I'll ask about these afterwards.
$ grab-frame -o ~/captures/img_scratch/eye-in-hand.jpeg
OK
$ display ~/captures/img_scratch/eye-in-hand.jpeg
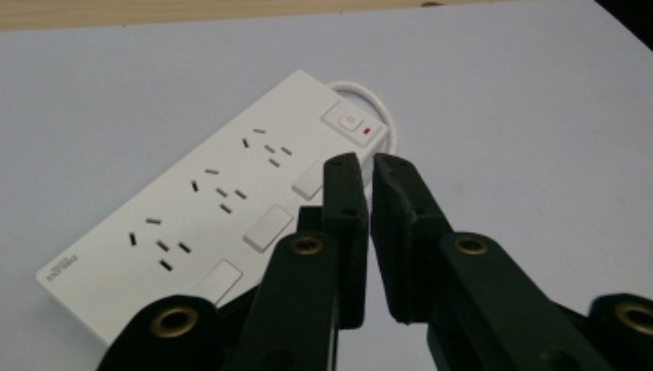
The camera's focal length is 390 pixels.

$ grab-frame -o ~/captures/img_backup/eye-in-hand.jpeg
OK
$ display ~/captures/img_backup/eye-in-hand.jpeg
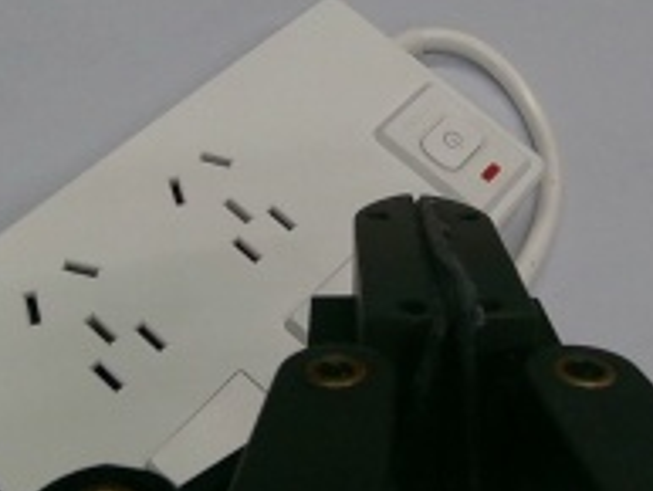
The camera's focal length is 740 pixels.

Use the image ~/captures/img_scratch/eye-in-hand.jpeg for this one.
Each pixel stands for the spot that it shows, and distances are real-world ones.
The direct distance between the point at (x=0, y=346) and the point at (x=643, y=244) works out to 43 centimetres.
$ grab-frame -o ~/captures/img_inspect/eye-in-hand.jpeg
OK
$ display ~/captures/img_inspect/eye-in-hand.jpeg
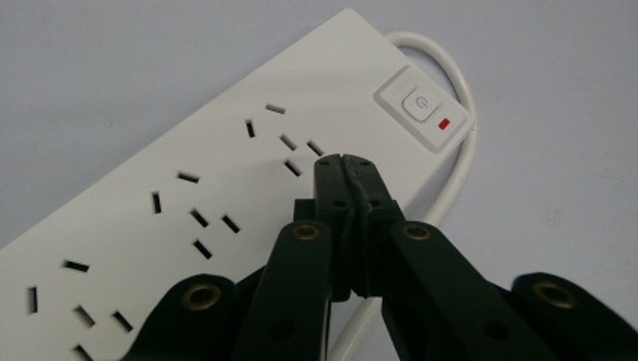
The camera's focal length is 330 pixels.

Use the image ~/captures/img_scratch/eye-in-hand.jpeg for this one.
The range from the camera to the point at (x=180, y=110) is 29 centimetres.
